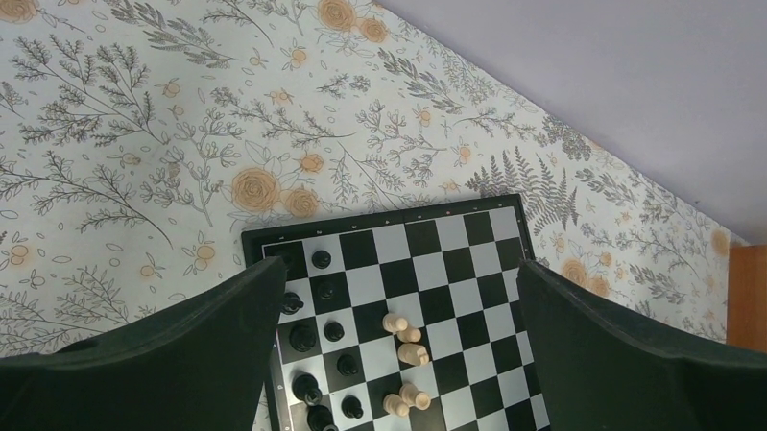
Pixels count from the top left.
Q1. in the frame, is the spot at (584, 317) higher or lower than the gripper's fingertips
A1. Lower

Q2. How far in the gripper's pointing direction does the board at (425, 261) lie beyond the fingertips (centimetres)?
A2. 13 centimetres

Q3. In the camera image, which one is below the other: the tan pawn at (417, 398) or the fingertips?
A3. The tan pawn at (417, 398)

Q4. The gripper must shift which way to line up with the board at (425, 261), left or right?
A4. Right

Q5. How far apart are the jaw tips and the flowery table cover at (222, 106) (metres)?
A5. 0.28 metres

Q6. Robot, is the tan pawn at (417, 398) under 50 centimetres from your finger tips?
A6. Yep

